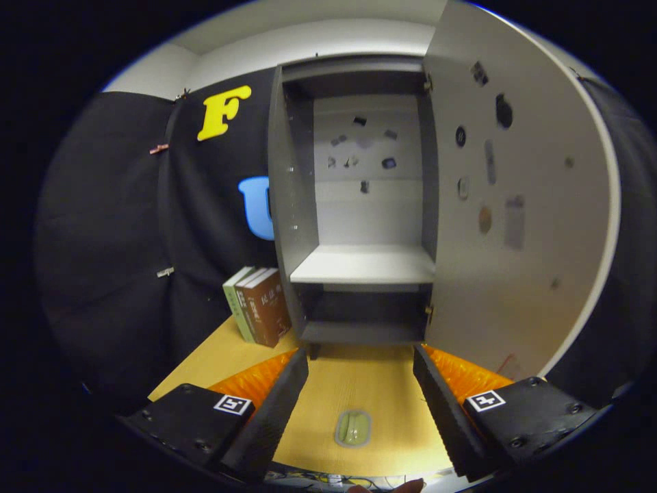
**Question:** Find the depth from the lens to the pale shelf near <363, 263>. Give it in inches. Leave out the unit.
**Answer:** 22.9

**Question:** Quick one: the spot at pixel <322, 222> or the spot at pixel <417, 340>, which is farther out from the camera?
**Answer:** spot at pixel <322, 222>

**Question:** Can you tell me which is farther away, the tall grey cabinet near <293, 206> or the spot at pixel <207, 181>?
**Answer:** spot at pixel <207, 181>

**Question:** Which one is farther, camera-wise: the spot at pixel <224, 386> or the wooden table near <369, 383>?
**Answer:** wooden table near <369, 383>

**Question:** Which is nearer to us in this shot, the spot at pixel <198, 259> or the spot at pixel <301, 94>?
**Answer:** spot at pixel <301, 94>

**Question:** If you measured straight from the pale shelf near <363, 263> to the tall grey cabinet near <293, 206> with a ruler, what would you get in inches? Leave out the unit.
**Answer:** 9.9

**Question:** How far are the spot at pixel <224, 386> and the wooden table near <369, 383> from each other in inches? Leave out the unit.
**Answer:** 21.3

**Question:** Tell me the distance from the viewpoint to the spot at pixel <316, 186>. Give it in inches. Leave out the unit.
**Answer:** 29.3

